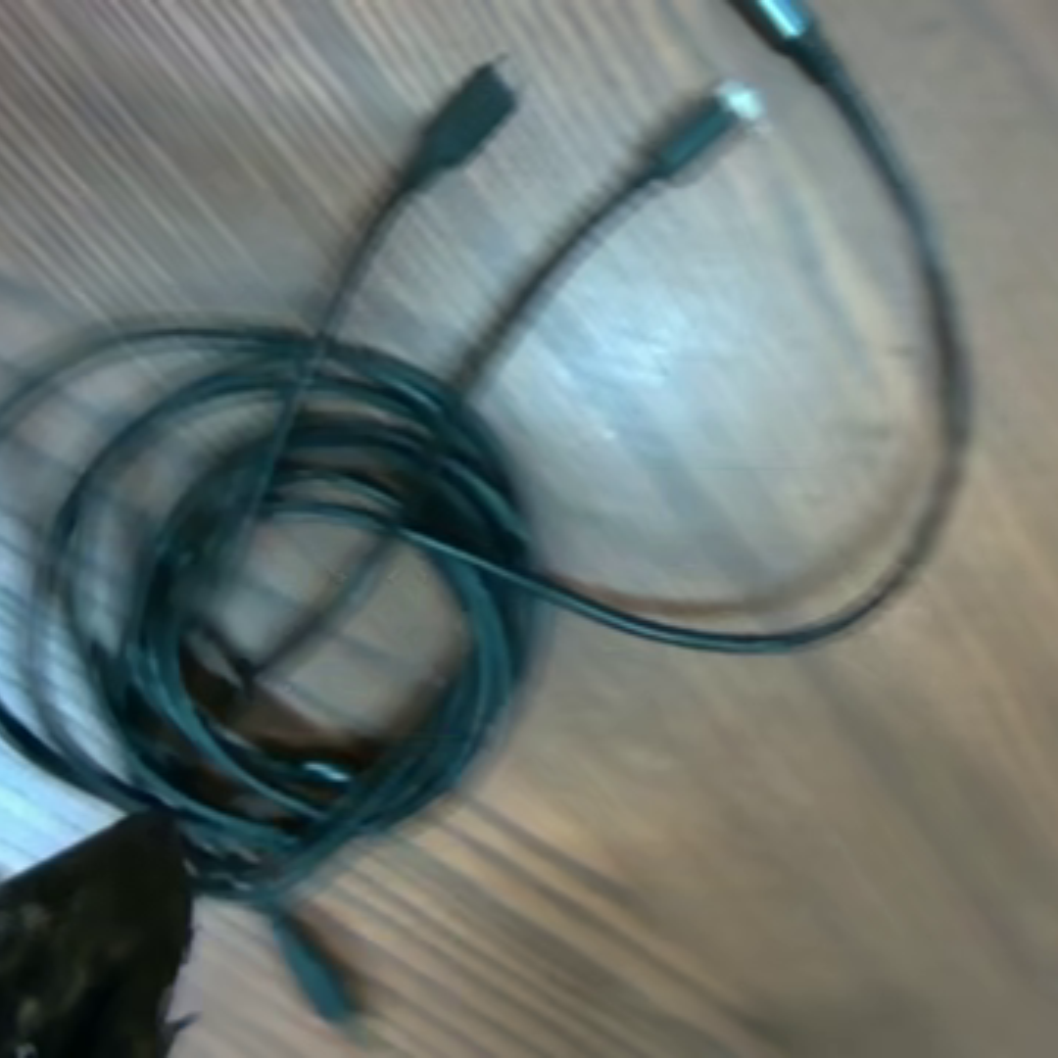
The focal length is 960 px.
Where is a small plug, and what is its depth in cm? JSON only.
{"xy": [724, 113], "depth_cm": 24.2}
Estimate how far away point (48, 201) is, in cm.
21.0
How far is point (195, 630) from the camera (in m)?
0.239
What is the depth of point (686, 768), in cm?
28.4
